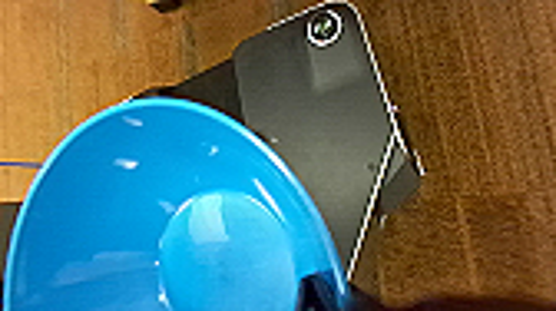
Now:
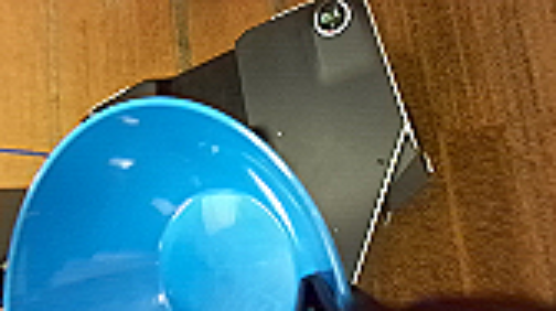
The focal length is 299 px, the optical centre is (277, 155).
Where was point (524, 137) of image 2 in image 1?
[546, 207]
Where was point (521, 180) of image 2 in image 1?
[543, 251]
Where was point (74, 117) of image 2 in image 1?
hidden
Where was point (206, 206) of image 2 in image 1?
moved
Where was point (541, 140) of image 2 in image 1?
out of view
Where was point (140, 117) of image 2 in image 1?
on the gripper
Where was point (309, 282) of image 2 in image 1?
on the gripper
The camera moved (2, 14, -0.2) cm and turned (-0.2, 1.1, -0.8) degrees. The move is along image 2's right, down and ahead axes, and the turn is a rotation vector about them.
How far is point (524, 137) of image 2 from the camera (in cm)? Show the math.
Same point in image 1: (546, 207)
Lens distortion: small
Without the rotation = (546, 207) rotated by (0.2, -1.1, 0.8) degrees = (535, 209)
Shift in y = 209 - 137 = 72 px
Pixels from centre = 209 - 155 = 54 px
Depth = (focal length × move down - pixels from centre × move ahead) / shift = (299 × 14 - 54 × (-0.2)) / 72 = (4186 - (-10.8)) / 72 = 4196.8 / 72 = 58.3 cm
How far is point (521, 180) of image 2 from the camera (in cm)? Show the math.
Same point in image 1: (543, 251)
Lens distortion: small
Without the rotation = (543, 251) rotated by (0.2, -1.1, 0.8) degrees = (531, 252)
Shift in y = 252 - 180 = 72 px
Pixels from centre = 252 - 155 = 97 px
Depth = (focal length × move down - pixels from centre × move ahead) / shift = (299 × 14 - 97 × (-0.2)) / 72 = (4186 - (-19.4)) / 72 = 4205.4 / 72 = 58.4 cm
